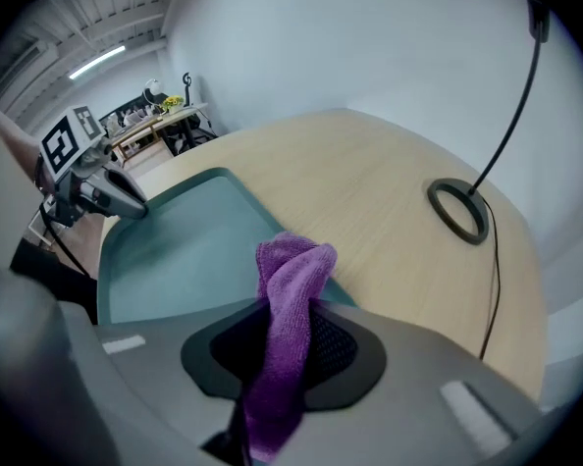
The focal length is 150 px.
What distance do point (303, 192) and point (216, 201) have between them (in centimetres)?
12.3

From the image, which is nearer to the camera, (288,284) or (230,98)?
(288,284)

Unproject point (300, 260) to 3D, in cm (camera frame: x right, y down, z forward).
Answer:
(0.7, 2.0, 10.9)

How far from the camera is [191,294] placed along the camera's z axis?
12.3 centimetres

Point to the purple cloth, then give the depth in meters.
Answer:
(291, 292), 0.096 meters

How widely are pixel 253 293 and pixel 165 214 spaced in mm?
183

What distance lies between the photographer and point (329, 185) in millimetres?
204

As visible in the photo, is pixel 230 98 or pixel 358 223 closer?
pixel 358 223

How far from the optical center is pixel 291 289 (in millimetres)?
97

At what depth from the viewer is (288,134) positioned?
0.331 m

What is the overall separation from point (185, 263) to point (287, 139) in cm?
32.1

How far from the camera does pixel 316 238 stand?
0.513ft

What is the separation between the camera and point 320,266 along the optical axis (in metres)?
0.104

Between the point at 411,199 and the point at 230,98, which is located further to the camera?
the point at 230,98

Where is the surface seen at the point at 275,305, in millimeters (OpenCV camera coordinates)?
(-11, 49, 95)

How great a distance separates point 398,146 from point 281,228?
0.403 metres

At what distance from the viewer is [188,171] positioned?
245 millimetres

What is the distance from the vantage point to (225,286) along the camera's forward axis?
5.06 inches
